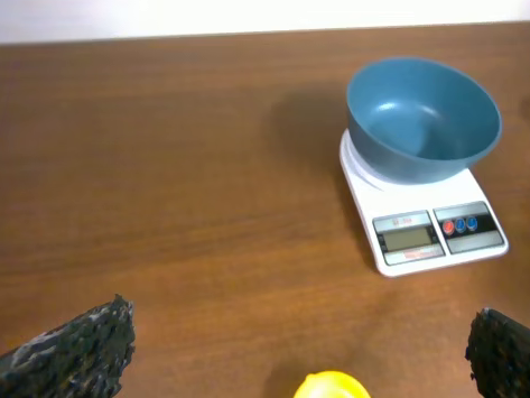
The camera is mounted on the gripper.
If the bowl located at 425,117 is the target, which direction of camera turn would worsen the aim, right or left?
[A] left [B] right
Answer: [A] left
After the wrist spins the camera 180 degrees about its viewing axis, where does the bowl located at 425,117 appear, right or left?
[A] right [B] left
Answer: [B] left
